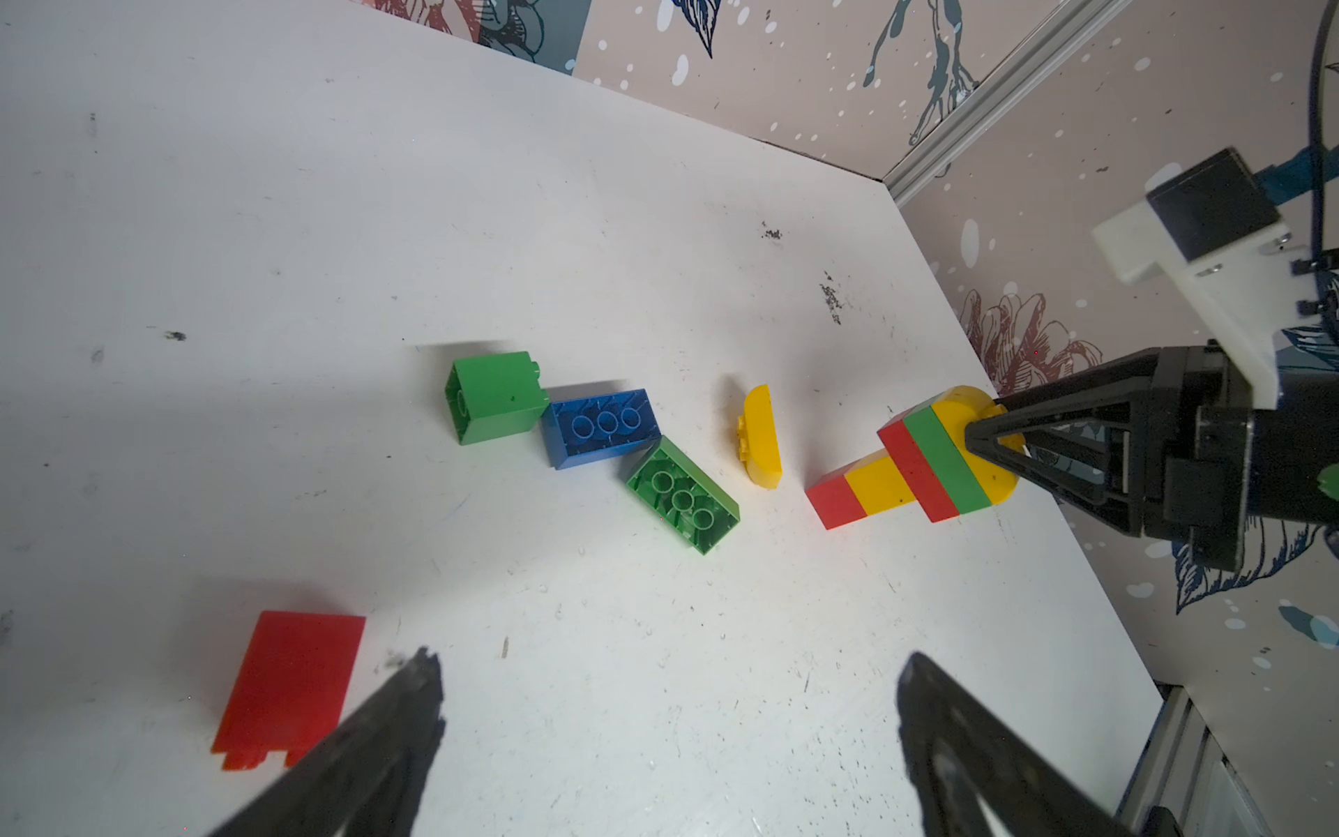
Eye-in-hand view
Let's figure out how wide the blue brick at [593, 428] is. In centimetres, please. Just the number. 4
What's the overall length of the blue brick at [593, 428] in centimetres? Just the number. 7
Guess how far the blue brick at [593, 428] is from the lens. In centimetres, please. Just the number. 26
